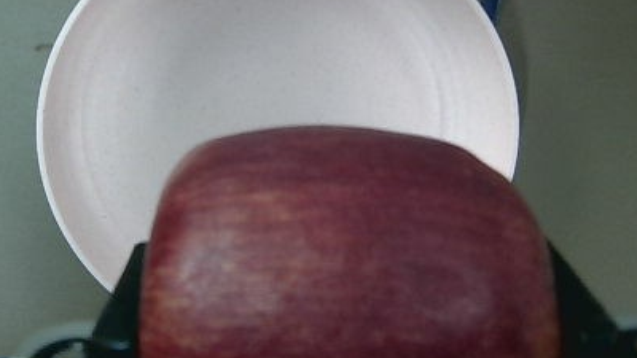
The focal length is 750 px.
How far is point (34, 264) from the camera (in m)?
0.35
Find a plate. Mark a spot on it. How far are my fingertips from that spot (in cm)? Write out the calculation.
Where the fingertips would meet: at (339, 275), depth ≈ 15.9 cm
Plate: at (260, 16), depth ≈ 31.1 cm
Forward = object depth − fingertip depth = 31.1 − 15.9 = 15.2 cm
Right of the fingertips ≈ -2.2 cm
Down from the fingertips ≈ -7.1 cm
Distance = √(forward² + right² + down²) = √(15.2² + (-2.2)² + (-7.1)²) = 16.9 cm
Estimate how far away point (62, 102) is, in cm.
30.4
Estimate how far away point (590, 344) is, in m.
0.11
